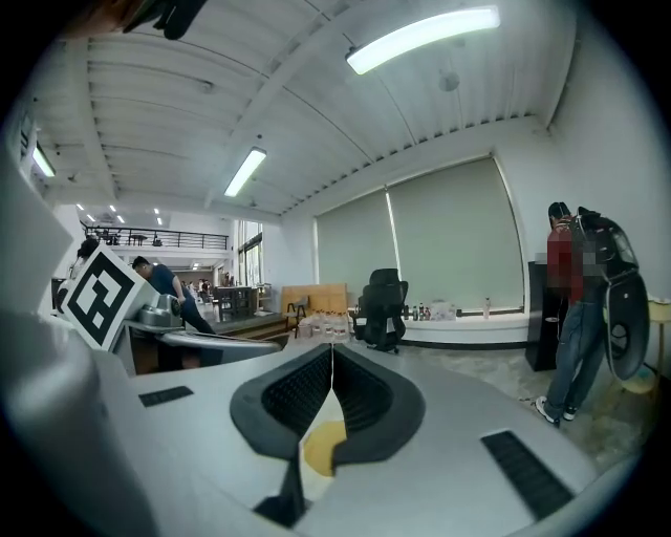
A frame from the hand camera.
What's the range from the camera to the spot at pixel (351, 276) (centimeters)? 304.5 cm
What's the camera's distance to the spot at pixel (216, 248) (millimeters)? 6433 mm
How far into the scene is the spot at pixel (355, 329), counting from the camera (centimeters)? 185.7 cm
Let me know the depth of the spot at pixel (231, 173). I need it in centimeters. 219.4 cm
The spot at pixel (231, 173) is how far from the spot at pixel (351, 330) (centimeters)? 351.0 cm
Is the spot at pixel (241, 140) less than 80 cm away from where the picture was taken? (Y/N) N
